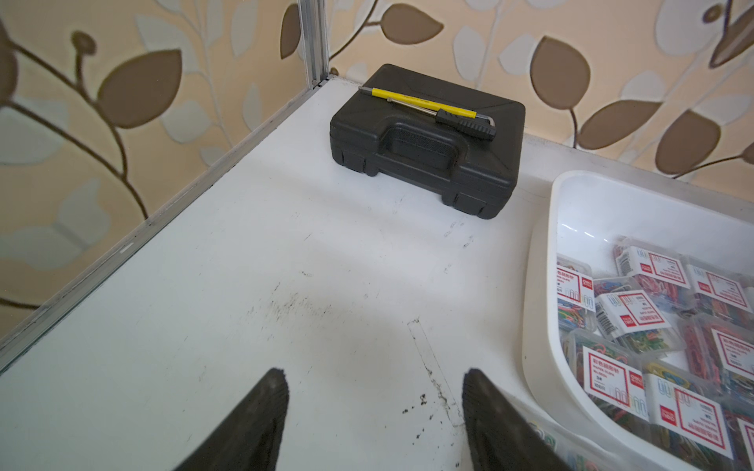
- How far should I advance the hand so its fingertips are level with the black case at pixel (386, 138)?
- 28 centimeters ahead.
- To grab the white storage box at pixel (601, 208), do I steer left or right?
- From what I can see, right.
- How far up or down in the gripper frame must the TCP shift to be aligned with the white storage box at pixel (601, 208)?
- Shift 2 centimeters down.
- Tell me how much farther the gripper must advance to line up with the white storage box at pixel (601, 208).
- About 21 centimeters.
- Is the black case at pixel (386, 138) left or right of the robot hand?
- Right, that's it.
